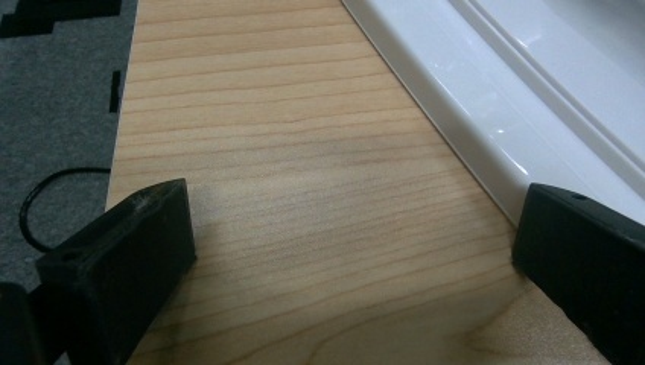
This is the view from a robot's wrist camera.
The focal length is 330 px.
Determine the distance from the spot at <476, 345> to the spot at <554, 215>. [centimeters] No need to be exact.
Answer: 4 centimetres
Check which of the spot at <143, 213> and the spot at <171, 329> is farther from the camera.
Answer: the spot at <171, 329>
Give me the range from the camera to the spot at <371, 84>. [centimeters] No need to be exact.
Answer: 12 centimetres
